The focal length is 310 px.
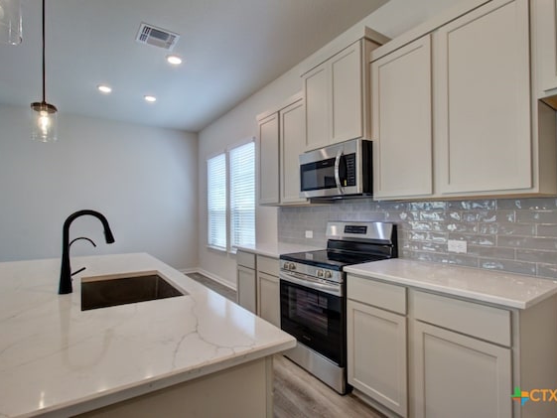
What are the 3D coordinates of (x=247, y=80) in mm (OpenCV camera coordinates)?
(-393, -1646, 3986)

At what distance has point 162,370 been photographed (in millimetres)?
762

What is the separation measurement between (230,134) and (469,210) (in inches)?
156

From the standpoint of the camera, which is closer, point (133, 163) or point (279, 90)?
point (279, 90)

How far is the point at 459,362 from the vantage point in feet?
5.01

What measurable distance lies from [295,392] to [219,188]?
402cm

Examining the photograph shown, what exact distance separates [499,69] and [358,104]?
905 millimetres

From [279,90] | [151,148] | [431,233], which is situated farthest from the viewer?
[151,148]

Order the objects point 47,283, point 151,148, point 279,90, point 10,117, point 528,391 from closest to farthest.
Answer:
point 528,391, point 47,283, point 279,90, point 10,117, point 151,148

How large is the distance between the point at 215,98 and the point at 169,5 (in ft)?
6.80

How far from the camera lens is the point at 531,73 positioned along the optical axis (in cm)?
151

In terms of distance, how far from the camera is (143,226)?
5.90 meters

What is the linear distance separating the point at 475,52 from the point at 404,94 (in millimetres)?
451

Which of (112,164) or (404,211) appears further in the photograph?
(112,164)

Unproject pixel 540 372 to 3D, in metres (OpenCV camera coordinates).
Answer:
(1.27, 0.79, 1.48)

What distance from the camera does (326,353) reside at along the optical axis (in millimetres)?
2283

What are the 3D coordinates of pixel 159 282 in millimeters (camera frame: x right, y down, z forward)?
(-771, 475, 2020)

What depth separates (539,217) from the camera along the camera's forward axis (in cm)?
171

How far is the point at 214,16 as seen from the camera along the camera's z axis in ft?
8.78

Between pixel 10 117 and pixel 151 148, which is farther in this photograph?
pixel 151 148

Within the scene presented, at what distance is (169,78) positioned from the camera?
12.7ft

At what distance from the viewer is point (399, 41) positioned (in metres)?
2.09

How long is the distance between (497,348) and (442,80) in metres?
1.48
